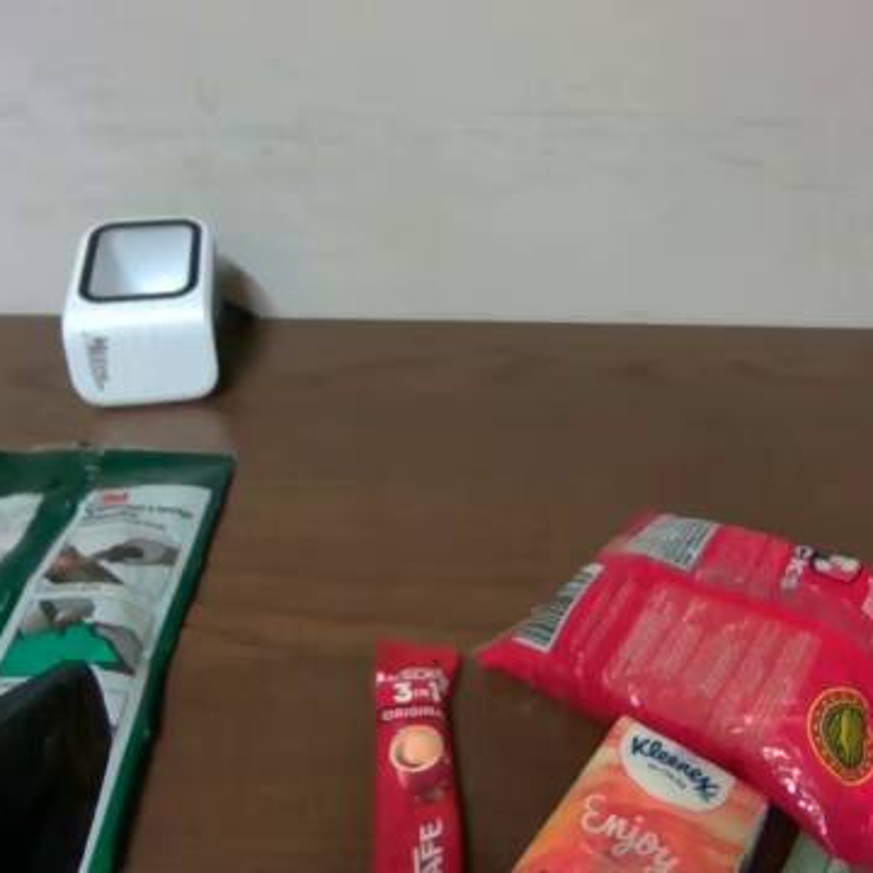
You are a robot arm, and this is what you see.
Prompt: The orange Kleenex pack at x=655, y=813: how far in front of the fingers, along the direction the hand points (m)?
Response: 0.09 m more.

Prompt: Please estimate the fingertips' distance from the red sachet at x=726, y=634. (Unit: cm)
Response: The fingertips are 20 cm from the red sachet at x=726, y=634.

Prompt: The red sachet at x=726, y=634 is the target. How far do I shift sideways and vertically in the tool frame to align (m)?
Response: In the tool frame, pointing the fingers straight at the red sachet at x=726, y=634 calls for a shift of 0.08 m right and 0.11 m down.

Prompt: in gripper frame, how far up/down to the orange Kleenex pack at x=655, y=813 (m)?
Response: The TCP, moving up or down in the gripper's own frame to center on the orange Kleenex pack at x=655, y=813, needs to go 0.13 m down.

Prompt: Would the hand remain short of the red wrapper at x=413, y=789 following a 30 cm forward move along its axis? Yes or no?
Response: No

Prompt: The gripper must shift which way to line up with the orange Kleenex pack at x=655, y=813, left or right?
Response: Right for the orange Kleenex pack at x=655, y=813.

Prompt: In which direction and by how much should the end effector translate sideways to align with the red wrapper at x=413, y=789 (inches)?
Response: 1 in left.

